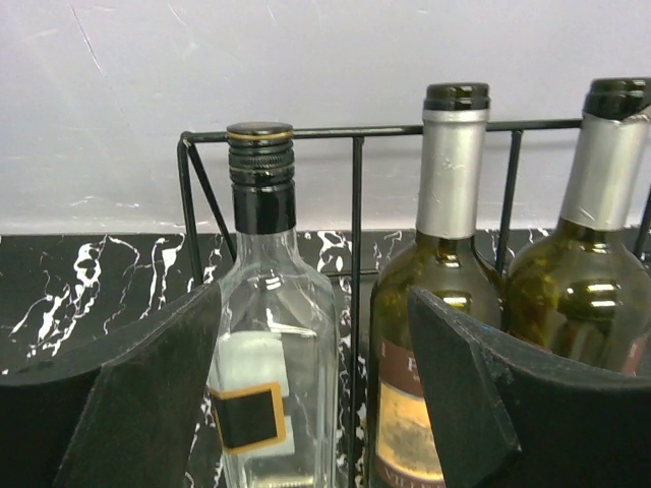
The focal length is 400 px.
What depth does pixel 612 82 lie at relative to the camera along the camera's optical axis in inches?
7.17

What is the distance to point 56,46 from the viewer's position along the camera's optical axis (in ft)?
0.722

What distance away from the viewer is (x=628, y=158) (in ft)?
0.612

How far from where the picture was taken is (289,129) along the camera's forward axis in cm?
17.2

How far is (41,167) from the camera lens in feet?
1.027

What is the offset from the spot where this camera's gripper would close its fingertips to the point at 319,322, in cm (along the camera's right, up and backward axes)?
(0.3, -1.8, -4.2)

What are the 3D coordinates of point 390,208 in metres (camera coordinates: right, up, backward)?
(0.070, 0.037, -0.388)

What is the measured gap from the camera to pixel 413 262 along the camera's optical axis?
200 millimetres

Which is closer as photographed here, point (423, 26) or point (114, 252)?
point (423, 26)

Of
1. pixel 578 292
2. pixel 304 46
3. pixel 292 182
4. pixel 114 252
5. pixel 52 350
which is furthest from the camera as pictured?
pixel 114 252

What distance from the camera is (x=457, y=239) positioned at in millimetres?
190

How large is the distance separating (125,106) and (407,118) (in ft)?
0.629

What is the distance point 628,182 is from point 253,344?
0.642 feet

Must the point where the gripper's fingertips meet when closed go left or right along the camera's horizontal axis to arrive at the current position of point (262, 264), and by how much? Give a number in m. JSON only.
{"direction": "left", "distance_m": 0.024}

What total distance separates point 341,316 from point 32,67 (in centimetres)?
28.9

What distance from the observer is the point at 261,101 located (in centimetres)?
26.3

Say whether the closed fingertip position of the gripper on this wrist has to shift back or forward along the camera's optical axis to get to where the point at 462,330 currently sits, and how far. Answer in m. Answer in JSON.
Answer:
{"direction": "back", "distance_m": 0.044}

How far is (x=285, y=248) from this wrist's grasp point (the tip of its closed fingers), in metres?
0.045

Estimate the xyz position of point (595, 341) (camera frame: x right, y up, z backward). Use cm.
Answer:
(14.4, -4.9, -20.5)

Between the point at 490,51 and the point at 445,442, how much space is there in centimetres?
22.0

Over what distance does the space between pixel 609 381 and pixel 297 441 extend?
175 millimetres

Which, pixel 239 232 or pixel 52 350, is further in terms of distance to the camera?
pixel 52 350

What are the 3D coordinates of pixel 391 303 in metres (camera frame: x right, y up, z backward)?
(0.037, -0.028, -0.202)

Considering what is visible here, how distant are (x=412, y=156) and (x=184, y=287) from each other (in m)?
0.235

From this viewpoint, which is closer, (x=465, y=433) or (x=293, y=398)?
(x=465, y=433)

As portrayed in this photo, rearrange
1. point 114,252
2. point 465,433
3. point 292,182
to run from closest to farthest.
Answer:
point 465,433, point 292,182, point 114,252

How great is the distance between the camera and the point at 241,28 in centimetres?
21.6
